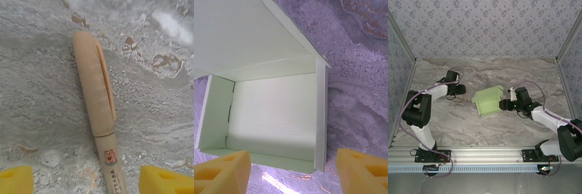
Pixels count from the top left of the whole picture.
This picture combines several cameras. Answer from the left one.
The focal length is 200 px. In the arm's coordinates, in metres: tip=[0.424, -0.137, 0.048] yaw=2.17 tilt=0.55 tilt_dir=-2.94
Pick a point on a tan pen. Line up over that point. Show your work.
Tan pen: pixel (99, 105)
Spot straight below the gripper: (75, 162)
Gap right in the image ≈ 0.011 m
Gap up in the image ≈ 0.034 m
Image right, in the arm's axes = (cos(yaw), sin(yaw)) = (cos(2.17), sin(2.17)) = (-0.564, 0.826)
Image up, in the arm's axes = (-sin(yaw), cos(yaw)) = (-0.826, -0.564)
Move = gap right * image right + gap up * image up = 0.011 * (-0.564, 0.826) + 0.034 * (-0.826, -0.564) = (-0.034, -0.010) m
Goal = tip + move = (0.424, -0.137) + (-0.034, -0.010) = (0.390, -0.147) m
Distance to move = sqrt((-0.034)^2 + (-0.010)^2) = 0.035 m
Lined up before moving (within 0.02 m)? 0.035 >= 0.02, so no
